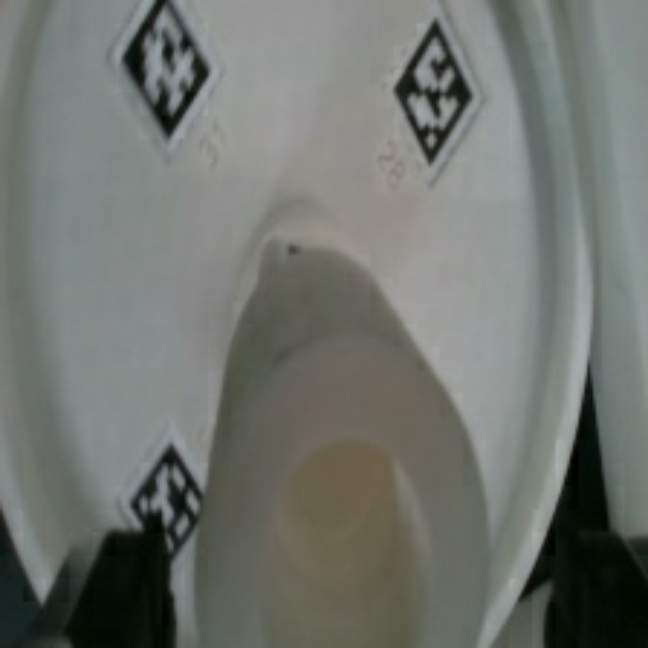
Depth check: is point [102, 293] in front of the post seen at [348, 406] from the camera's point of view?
No.

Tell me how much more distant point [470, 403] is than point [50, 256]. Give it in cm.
2.3 centimetres behind.

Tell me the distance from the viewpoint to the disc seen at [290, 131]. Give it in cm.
Maybe 15.3 centimetres.

